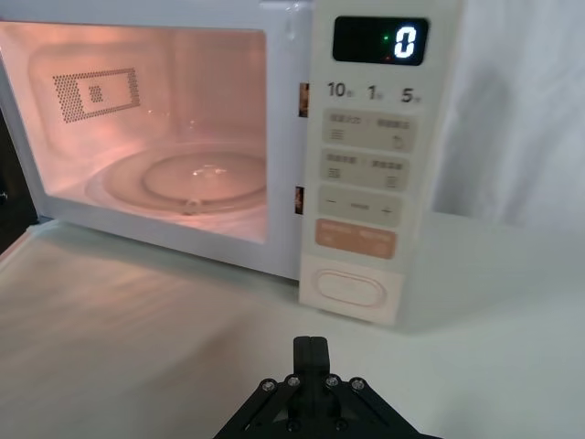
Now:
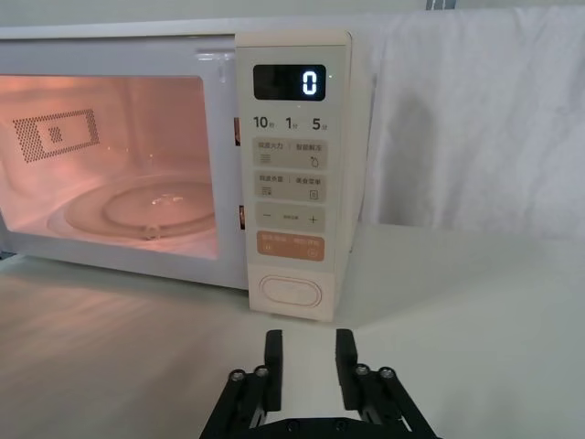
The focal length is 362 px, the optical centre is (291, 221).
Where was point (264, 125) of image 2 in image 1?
[340, 94]
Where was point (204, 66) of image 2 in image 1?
[270, 17]
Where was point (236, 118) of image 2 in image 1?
[305, 83]
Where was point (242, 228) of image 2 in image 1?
[298, 212]
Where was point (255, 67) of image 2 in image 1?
[337, 19]
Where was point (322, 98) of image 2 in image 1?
[419, 62]
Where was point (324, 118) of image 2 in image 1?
[418, 88]
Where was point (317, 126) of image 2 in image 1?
[408, 98]
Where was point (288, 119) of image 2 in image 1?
[371, 87]
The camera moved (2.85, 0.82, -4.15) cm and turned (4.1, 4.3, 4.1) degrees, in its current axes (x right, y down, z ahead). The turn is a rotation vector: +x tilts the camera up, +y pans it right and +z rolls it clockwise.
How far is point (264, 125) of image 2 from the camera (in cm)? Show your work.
Match in image 1: (340, 94)
Lens distortion: small
Corrected for the turn = (340, 94) rotated by (-4.1, -4.3, -4.1) degrees = (304, 121)
Parallax in x = 304 - 264 = 40 px
Pixels from centre = 304 - 291 = 13 px
Depth = (focal length × move right - pixels from centre × move ahead) / parallax = (362 × 2.85 - 13 × (-4.15)) / 40 = (1031.7 - (-53.95)) / 40 = 1085.65 / 40 = 27.1 cm
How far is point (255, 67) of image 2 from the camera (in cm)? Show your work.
Match in image 1: (337, 19)
Lens distortion: small
Corrected for the turn = (337, 19) rotated by (-4.1, -4.3, -4.1) degrees = (295, 51)
Parallax in x = 295 - 255 = 40 px
Pixels from centre = 295 - 291 = 4 px
Depth = (focal length × move right - pixels from centre × move ahead) / parallax = (362 × 2.85 - 4 × (-4.15)) / 40 = (1031.7 - (-16.6)) / 40 = 1048.3 / 40 = 26.2 cm
